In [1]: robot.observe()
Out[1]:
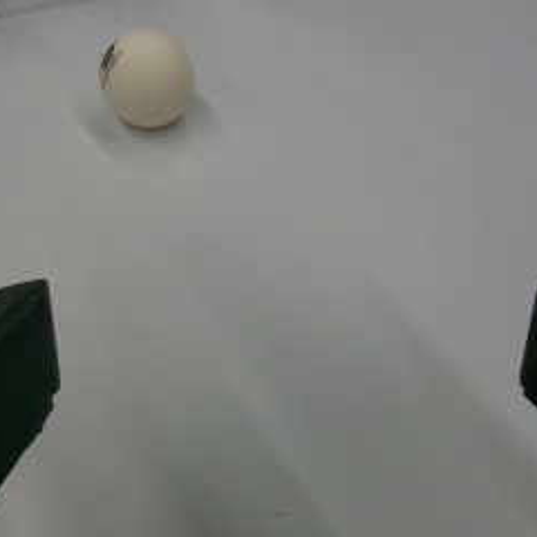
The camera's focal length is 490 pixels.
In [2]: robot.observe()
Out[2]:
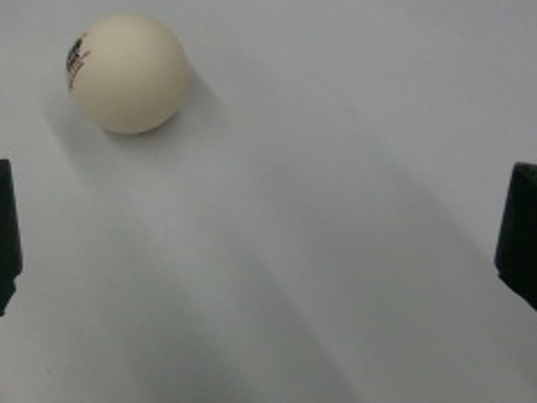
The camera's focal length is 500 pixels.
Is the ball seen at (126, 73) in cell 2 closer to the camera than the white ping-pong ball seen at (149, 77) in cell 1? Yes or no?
yes

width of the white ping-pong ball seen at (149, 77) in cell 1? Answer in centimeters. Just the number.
3.8

